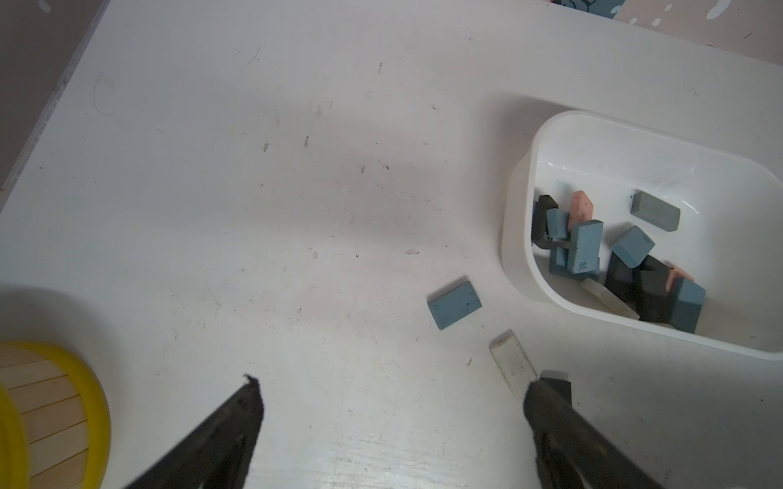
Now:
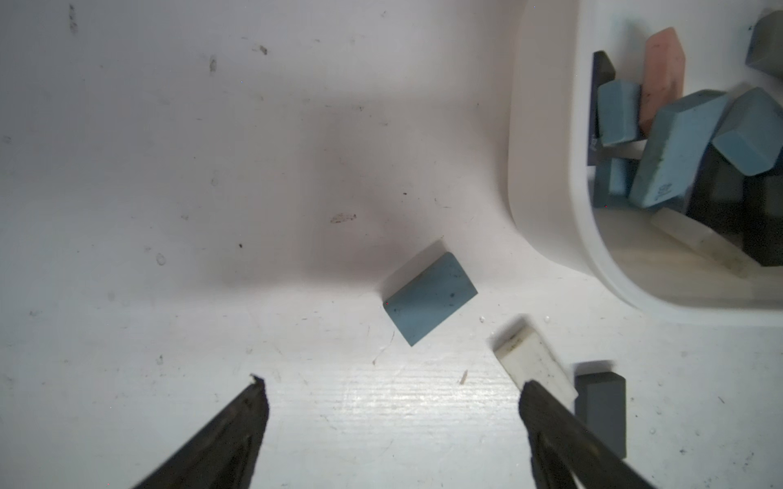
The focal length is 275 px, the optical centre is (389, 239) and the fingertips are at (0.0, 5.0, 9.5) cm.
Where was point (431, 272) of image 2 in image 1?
[457, 289]
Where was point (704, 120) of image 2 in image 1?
[594, 232]
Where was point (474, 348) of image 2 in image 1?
[477, 343]
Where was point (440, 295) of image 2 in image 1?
[460, 302]
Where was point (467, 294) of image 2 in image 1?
[476, 305]
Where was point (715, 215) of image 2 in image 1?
[618, 288]
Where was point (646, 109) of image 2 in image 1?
[570, 224]
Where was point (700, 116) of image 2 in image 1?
[591, 230]
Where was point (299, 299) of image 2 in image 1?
[381, 292]
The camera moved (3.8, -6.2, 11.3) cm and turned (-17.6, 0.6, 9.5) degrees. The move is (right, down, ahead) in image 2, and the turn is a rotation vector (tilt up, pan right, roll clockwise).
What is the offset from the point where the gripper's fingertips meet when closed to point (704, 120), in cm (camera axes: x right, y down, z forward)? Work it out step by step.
In image 1: (594, 232)
Lens distortion: small
With the camera's turn undone = (594, 232) rotated by (17.6, -0.6, -9.5) degrees = (594, 108)
Shift in x = 594 - 704 = -110 px
Pixels from centre = 594 - 389 = 205 px
Depth = (focal length · move right - pixels from centre · move ahead) / shift = (275 · 3.8 - 205 · 11.3) / (-110) = (1045 - 2316.5) / (-110) = -1271.5 / (-110) = 11.6 cm
Right of the camera ≈ 13.4 cm
Down from the camera ≈ -4.7 cm
From the fingertips = (right, down, depth) - fingertips = (13.4, -4.7, 11.6) - (0.0, 5.0, 9.5) = (13.4, -9.7, 2.1) cm
Would closing now pinch that exact spot? no
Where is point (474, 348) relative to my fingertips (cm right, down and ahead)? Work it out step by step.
In image 1: (477, 343)
Lens distortion: small
With the camera's turn undone = (477, 343) rotated by (17.6, -0.6, -9.5) degrees = (477, 240)
Shift in y = 240 - 348 = -108 px
Pixels from centre = 240 - 239 = 1 px
Depth = (focal length · move down - pixels from centre · move ahead) / shift = (275 · (-6.2) - 1 · 11.3) / (-108) = (-1705 - 11.3) / (-108) = -1716.3 / (-108) = 15.9 cm
Right of the camera ≈ 4.9 cm
Down from the camera ≈ 5.9 cm
From the fingertips = (right, down, depth) - fingertips = (4.9, 5.9, 15.9) - (0.0, 5.0, 9.5) = (4.9, 0.9, 6.4) cm
Would closing now pinch that exact spot? no
